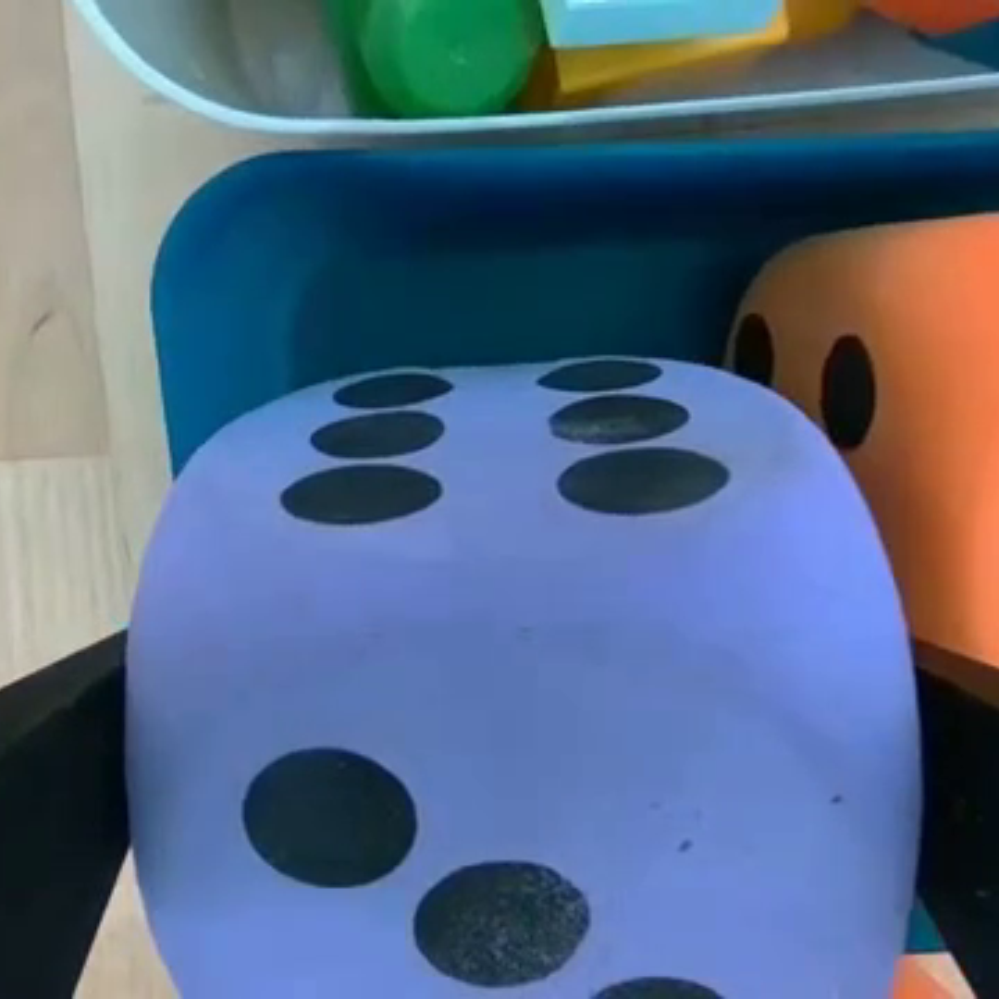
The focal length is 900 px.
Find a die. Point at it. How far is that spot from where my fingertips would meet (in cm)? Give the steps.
Where the fingertips would meet: at (496, 658), depth ≈ 10.9 cm
Die: at (525, 695), depth ≈ 7.6 cm
Ahead = object depth - fingertip depth = 7.6 - 10.9 = -3.3 cm
Right of the fingertips ≈ -0.1 cm
Down from the fingertips ≈ -0.3 cm
Straight-line distance = √(ahead² + right² + down²) = √((-3.3)² + (-0.1)² + (-0.3)²) = 3.3 cm
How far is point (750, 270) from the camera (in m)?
0.17
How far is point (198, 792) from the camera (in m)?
0.08
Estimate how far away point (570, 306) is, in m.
0.18
